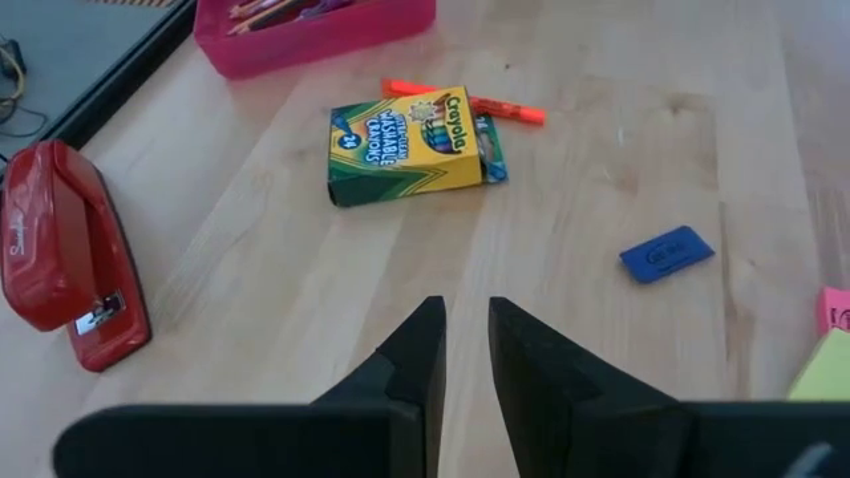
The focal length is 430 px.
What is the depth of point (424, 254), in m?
0.263
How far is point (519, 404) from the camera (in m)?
0.080
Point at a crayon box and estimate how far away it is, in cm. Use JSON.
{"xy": [413, 140], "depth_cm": 28.0}
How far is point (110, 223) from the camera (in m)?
0.289
